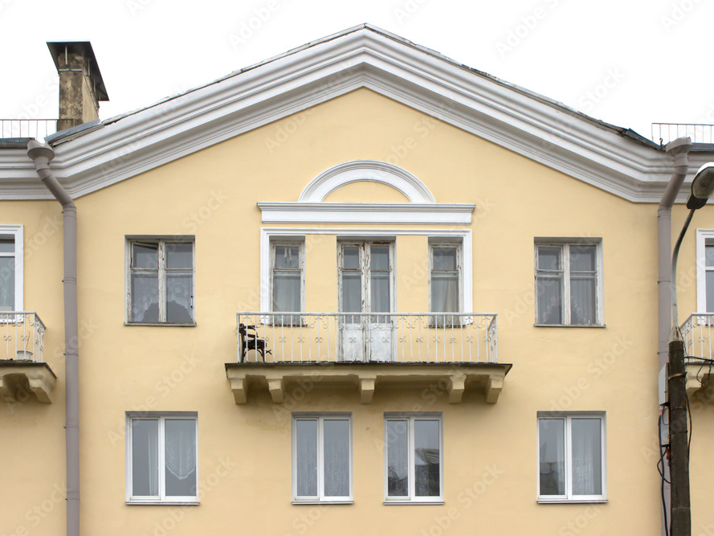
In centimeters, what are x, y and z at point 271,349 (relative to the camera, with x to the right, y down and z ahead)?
(-126, 121, 1463)

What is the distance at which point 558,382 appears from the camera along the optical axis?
48.7ft

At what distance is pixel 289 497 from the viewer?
14368mm

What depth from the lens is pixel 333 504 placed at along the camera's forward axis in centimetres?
1437

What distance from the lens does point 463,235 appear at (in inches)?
601

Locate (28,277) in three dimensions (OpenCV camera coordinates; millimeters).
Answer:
(-4981, 146, 14979)

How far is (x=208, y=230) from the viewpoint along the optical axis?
49.7 ft

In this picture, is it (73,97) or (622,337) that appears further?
(73,97)

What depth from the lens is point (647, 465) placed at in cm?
1462

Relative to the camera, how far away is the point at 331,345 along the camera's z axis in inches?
578

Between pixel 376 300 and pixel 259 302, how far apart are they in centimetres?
182

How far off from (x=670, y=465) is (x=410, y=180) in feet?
19.8

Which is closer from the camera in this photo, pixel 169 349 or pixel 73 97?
pixel 169 349

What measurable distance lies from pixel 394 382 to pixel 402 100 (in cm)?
452

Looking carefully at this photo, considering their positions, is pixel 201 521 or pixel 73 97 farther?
pixel 73 97

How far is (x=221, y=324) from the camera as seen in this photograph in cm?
1483

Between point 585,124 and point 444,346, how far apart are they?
416cm

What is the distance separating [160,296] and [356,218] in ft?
10.6

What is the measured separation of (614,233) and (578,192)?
850 millimetres

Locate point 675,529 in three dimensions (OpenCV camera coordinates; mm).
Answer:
(3619, 2963, 11209)

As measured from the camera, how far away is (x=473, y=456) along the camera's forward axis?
575 inches
